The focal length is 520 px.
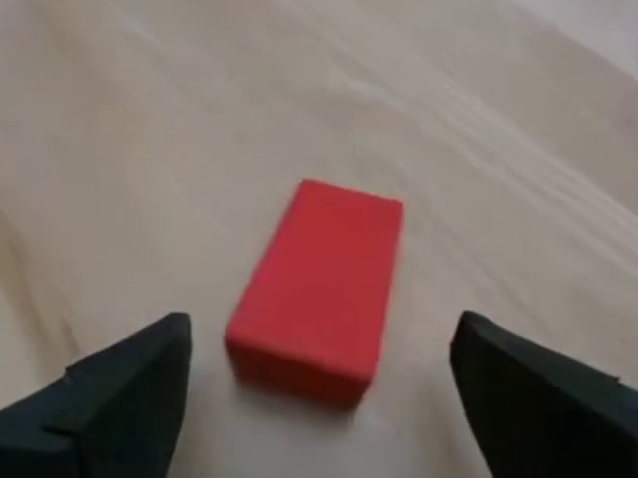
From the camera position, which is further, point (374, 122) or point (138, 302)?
point (374, 122)

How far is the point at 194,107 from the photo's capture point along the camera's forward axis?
0.538ft

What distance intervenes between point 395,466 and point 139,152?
111 mm

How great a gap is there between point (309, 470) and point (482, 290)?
62 millimetres

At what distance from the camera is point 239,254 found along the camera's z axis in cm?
13.7

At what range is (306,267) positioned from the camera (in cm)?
11.6

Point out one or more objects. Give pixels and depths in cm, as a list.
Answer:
- red block (315, 286): 11.2 cm
- desk (5, 143): 15.2 cm

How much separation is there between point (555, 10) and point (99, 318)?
19.2 cm

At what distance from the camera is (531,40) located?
190 millimetres

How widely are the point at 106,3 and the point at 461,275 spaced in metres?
0.16

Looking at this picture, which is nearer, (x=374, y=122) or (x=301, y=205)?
(x=301, y=205)

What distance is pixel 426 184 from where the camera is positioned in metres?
0.15

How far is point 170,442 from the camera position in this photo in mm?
88

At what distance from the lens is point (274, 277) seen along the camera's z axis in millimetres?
112

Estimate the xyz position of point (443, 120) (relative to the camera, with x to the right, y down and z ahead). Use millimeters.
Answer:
(39, -37, 167)

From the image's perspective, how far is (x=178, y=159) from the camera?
0.501 feet

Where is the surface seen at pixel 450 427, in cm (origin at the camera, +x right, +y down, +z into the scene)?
(2.9, 4.2, 11.7)

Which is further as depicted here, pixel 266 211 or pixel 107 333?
pixel 266 211
